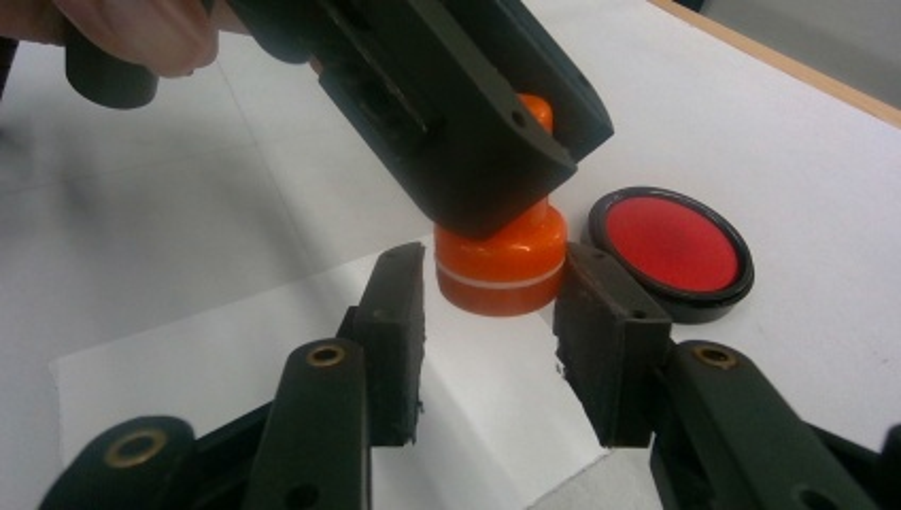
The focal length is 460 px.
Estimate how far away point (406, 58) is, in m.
0.089
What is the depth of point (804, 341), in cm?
17.9
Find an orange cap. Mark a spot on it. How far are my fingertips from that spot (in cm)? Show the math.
Where the fingertips would meet: at (486, 281), depth: about 11.2 cm
Orange cap: at (498, 270), depth: about 8.5 cm
Ahead = object depth - fingertip depth = 8.5 - 11.2 = -2.7 cm
Right of the fingertips: about 0.0 cm
Down from the fingertips: about -0.3 cm
Distance = sqrt(ahead^2 + right^2 + down^2) = sqrt((-2.7)^2 + 0.0^2 + (-0.3)^2) = 2.7 cm
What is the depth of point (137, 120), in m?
0.229
